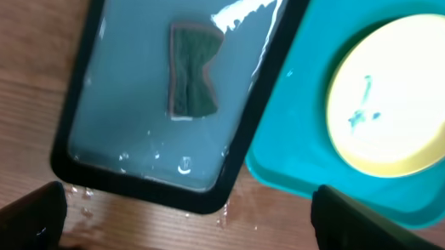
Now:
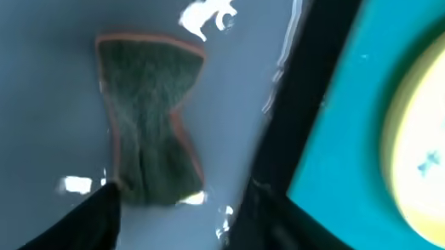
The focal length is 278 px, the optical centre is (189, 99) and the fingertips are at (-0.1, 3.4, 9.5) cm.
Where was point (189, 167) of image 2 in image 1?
[210, 98]
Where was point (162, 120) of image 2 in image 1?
[199, 70]
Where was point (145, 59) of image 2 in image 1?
[195, 37]
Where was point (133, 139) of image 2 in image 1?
[183, 79]
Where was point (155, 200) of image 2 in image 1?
[192, 113]
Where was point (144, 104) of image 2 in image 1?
[192, 60]
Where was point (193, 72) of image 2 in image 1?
[217, 46]
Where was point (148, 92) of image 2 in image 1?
[195, 54]
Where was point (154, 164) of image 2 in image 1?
[194, 93]
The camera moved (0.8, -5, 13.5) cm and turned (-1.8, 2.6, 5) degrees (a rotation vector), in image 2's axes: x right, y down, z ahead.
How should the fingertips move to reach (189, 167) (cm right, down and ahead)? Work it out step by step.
Match in image 1: (210, 98)
Lens distortion: small
Without the rotation = (210, 98) rotated by (1.8, -2.6, -5) degrees = (197, 88)
Parallax in y = 88 - 167 = -79 px
Pixels from centre = 88 - 99 = -11 px
Depth = (focal length × move down - pixels from centre × move ahead) / parallax = (278 × (-5) - (-11) × 13.5) / (-79) = (-1390 - (-148.5)) / (-79) = -1241.5 / (-79) = 15.7 cm
Right of the camera = (x - centre x) × depth / focal length = (189 - 189) × 15.7 / 278 = 0.0 cm
Down from the camera = (y - centre y) × depth / focal length = (167 - 99) × 15.7 / 278 = 3.8 cm
From the fingertips = (right, down, depth) - fingertips = (0.0, 3.8, 15.7) - (-0.1, 3.4, 9.5) = (0.1, 0.4, 6.2) cm
Between the fingers? no
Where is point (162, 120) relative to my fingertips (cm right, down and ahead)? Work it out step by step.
Match in image 1: (199, 70)
Lens distortion: small
Without the rotation = (199, 70) rotated by (1.8, -2.6, -5) degrees = (183, 61)
Parallax in y = 61 - 120 = -59 px
Pixels from centre = 61 - 99 = -38 px
Depth = (focal length × move down - pixels from centre × move ahead) / parallax = (278 × (-5) - (-38) × 13.5) / (-59) = (-1390 - (-513)) / (-59) = -877 / (-59) = 14.9 cm
Right of the camera = (x - centre x) × depth / focal length = (162 - 189) × 14.9 / 278 = -1.4 cm
Down from the camera = (y - centre y) × depth / focal length = (120 - 99) × 14.9 / 278 = 1.1 cm
From the fingertips = (right, down, depth) - fingertips = (-1.4, 1.1, 14.9) - (-0.1, 3.4, 9.5) = (-1.3, -2.3, 5.4) cm
Between the fingers? no
